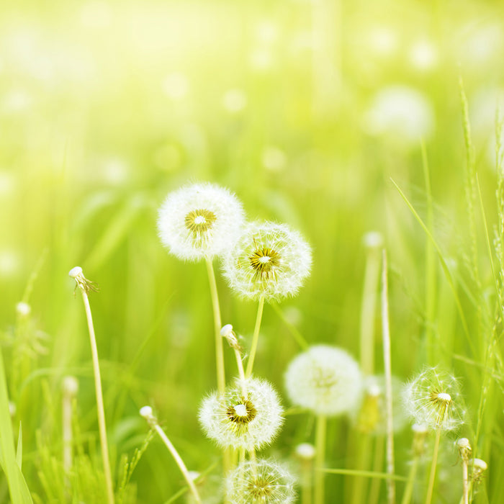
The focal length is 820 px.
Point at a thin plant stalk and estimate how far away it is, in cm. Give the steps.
Position in the image: (98, 381)
Opposite edges: (81, 269), (113, 502)
Span in pixels = √((113 - 81)² + (502 - 269)²) = 235 px
True span ≈ 11.2 cm
Distance from the camera = focal length · true span / span in pixels = 820 · 11.2 / 235 = 39.1 cm
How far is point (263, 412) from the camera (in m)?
0.394
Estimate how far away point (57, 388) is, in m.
0.548
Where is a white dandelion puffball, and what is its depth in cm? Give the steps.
Position in the image: (199, 221)
Opposite edges: (159, 235), (242, 207)
Span in pixels = √((242 - 159)² + (235 - 207)²) = 88 px
True span ≈ 4.5 cm
Distance from the camera = focal length · true span / span in pixels = 820 · 4.5 / 88 = 41.9 cm
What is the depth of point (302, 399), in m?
0.488
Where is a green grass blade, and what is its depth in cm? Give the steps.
Position in the image: (443, 266)
Opposite edges: (392, 178), (474, 353)
Span in pixels = √((474 - 392)² + (353 - 178)²) = 193 px
True span ≈ 10.2 cm
Distance from the camera = focal length · true span / span in pixels = 820 · 10.2 / 193 = 43.3 cm
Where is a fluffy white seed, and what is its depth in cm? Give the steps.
Position in the image: (268, 261)
Opposite edges: (224, 274), (310, 249)
Span in pixels = √((310 - 224)² + (274 - 249)²) = 90 px
True span ≈ 4.5 cm
Distance from the camera = focal length · true span / span in pixels = 820 · 4.5 / 90 = 41.0 cm
